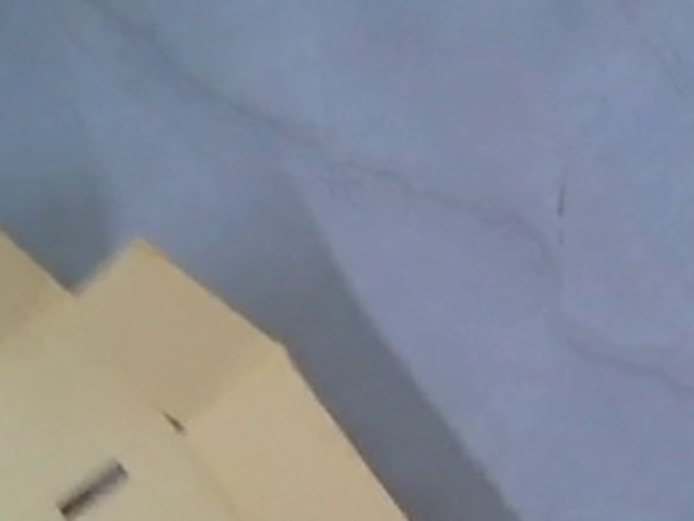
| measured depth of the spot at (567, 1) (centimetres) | 33 |
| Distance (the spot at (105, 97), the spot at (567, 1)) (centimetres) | 14 |
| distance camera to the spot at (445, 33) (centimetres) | 33 |
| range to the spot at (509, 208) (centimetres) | 31 |
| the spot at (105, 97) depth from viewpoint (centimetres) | 33 |
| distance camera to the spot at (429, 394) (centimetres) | 30 |
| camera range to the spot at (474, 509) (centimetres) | 29 |
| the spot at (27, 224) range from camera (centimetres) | 32 |
